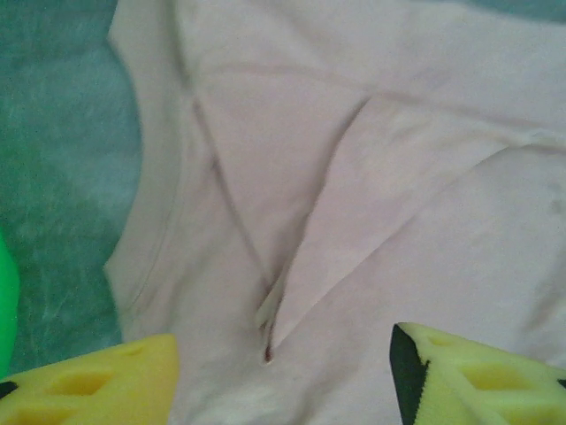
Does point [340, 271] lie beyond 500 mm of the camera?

no

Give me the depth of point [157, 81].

approx. 203 mm

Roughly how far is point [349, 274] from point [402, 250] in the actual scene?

approx. 41 mm

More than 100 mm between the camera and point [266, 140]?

yes

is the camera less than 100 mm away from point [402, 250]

no

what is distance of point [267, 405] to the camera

approx. 200 mm

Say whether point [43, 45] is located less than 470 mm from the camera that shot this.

yes

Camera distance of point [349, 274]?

approx. 219 mm

